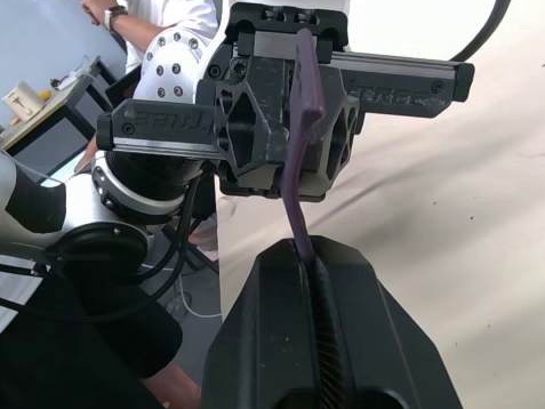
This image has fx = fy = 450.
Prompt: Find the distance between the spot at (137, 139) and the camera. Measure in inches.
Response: That's 6.1 in.

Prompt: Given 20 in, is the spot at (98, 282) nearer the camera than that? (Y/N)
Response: Y.

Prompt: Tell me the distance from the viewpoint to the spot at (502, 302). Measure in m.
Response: The spot at (502, 302) sits about 0.210 m away.

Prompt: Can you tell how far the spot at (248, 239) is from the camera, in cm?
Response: Roughly 36.2 cm from the viewpoint.

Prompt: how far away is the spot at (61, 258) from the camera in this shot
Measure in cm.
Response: It's about 28.8 cm away.

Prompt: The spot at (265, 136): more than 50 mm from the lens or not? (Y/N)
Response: Y.

